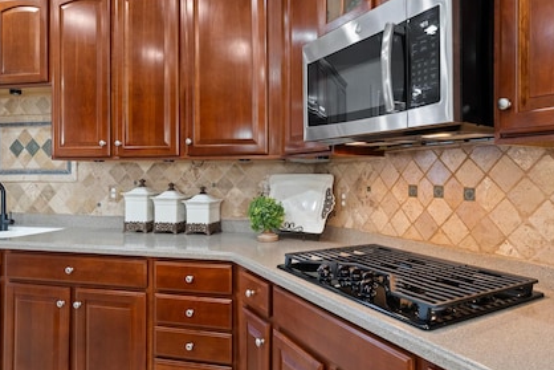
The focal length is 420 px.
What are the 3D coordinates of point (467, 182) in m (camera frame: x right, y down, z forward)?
(0.73, -0.01, 1.55)

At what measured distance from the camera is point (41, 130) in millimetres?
3090

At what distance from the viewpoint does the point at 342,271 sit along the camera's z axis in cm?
136

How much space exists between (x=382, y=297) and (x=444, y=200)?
68 centimetres

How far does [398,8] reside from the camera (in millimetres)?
1237

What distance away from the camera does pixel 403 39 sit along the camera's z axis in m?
1.22

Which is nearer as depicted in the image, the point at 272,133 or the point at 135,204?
the point at 272,133

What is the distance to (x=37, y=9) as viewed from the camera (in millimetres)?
2664

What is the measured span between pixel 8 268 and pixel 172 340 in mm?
1031

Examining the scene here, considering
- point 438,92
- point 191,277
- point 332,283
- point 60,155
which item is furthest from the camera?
point 60,155

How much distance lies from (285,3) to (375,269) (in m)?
1.54

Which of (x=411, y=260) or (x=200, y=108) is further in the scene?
(x=200, y=108)

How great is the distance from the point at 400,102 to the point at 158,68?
5.42 ft

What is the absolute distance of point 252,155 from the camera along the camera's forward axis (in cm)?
229

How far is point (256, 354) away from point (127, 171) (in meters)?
1.66

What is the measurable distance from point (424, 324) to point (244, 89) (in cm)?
169

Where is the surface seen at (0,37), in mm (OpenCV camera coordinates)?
(-1713, -918, 2743)

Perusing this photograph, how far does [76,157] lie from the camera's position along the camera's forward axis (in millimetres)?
2602

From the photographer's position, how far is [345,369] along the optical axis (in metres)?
1.18

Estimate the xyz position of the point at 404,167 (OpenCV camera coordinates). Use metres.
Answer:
(0.58, -0.08, 1.85)

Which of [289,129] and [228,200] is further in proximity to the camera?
[228,200]

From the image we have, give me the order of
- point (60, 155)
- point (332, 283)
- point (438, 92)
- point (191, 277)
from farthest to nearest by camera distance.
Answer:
point (60, 155), point (191, 277), point (332, 283), point (438, 92)

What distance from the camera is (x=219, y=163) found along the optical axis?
107 inches
